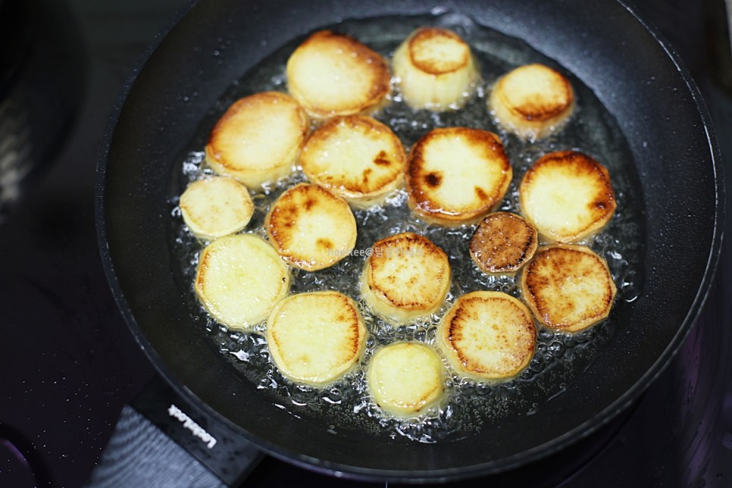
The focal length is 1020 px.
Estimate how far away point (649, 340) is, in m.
0.430
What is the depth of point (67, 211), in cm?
47.7
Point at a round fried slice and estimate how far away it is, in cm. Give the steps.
Position in the image: (457, 174)
Endpoints: (409, 195), (505, 154)
Apparent size = sqrt((505 - 409)^2 + (195 - 154)^2) = 104 px
Actual size ≈ 4.8 cm
Depth = focal length * actual size / apparent size = 1020 * 4.8 / 104 = 47.1 cm
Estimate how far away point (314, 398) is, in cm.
43.0
